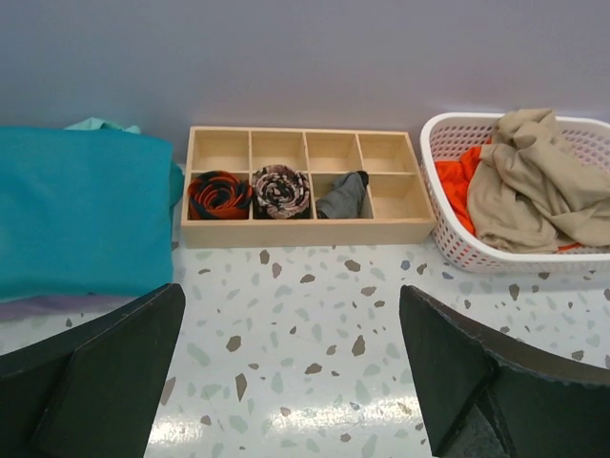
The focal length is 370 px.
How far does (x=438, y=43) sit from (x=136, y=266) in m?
0.431

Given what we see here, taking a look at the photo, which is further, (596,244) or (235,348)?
(596,244)

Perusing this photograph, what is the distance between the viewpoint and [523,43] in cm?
45.3

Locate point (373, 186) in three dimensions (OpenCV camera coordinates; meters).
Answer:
(0.086, -0.063, 0.516)

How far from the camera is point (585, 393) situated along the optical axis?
2.00 inches

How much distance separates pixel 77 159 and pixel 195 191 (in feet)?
0.435

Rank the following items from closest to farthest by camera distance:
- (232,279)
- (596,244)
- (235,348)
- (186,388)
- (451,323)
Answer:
(451,323) < (186,388) < (235,348) < (232,279) < (596,244)

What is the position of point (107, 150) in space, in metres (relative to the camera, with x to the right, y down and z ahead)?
(-0.237, -0.095, 0.428)

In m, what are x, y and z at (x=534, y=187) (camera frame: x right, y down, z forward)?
(0.287, -0.057, 0.474)

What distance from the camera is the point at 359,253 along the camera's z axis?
1.603ft

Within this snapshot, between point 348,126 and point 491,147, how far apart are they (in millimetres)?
205

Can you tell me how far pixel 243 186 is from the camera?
0.453 m

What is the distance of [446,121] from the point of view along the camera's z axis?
52.5 cm

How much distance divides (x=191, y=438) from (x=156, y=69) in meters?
0.404

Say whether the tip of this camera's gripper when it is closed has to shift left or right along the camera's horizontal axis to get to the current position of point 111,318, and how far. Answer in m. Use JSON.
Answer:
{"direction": "left", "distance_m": 0.048}

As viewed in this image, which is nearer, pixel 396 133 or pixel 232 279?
pixel 232 279

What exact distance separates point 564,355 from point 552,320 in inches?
1.73

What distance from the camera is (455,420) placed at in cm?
9.4

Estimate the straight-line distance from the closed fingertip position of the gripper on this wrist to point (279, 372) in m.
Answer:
0.280

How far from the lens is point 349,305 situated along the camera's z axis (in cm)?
44.7

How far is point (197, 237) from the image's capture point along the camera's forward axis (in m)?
0.440

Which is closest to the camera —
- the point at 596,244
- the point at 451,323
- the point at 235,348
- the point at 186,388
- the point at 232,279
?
the point at 451,323

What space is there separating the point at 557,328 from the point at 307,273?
325 mm

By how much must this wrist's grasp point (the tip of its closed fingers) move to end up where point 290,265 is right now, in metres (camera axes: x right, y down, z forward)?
(-0.018, 0.018, 0.318)

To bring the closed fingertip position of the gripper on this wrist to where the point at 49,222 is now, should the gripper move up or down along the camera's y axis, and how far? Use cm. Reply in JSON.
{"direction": "up", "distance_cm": 3.4}

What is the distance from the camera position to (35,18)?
14.78 inches

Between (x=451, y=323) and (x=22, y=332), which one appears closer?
(x=451, y=323)
